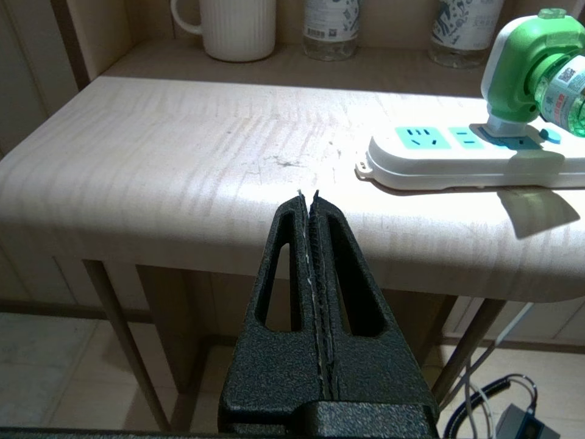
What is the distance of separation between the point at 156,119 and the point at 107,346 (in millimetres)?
874

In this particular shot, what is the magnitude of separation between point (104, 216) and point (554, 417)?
115.8 cm

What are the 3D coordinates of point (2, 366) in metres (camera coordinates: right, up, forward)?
(-0.752, -0.380, 0.975)

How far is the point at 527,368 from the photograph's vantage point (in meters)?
1.087

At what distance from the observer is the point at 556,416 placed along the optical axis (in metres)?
0.993

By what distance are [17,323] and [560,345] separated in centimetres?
149.5

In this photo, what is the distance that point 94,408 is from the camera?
91.2 cm

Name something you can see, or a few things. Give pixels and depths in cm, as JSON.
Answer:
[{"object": "strip", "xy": [429, 161], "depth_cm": 27.7}]

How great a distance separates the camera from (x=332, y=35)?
0.473m

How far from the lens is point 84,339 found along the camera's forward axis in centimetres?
104.6

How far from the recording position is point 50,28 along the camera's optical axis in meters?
0.621

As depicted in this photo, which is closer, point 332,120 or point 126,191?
point 126,191

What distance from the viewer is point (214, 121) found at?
1.217 feet

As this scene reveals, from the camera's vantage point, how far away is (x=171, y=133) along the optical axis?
35.1 centimetres

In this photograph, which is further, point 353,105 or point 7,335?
point 7,335

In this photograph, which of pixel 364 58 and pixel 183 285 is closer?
pixel 364 58

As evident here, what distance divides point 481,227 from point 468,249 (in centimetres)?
1.7

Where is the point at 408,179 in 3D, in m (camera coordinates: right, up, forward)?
(0.082, 0.028, 0.285)
